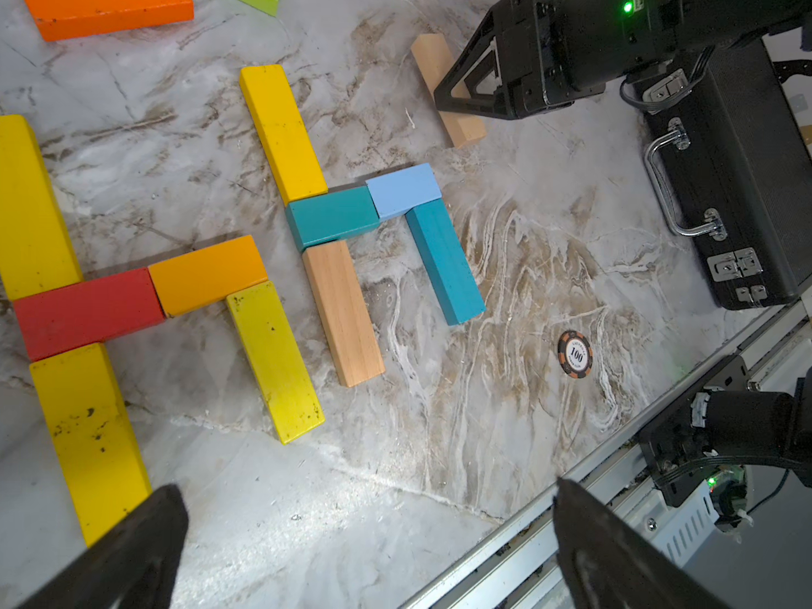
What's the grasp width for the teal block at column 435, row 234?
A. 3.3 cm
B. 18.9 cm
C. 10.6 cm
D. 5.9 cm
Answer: A. 3.3 cm
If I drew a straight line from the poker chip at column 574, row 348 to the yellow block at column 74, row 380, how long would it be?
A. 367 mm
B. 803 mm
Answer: A. 367 mm
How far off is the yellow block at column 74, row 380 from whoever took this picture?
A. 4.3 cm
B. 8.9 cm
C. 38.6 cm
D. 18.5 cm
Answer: D. 18.5 cm
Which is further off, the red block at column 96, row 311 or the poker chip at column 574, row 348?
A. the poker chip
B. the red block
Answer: A. the poker chip
